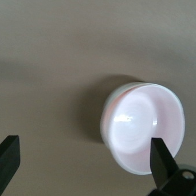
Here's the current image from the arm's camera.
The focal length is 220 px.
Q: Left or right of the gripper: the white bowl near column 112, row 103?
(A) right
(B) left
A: A
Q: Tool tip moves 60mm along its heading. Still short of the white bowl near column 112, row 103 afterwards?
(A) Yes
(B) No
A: A
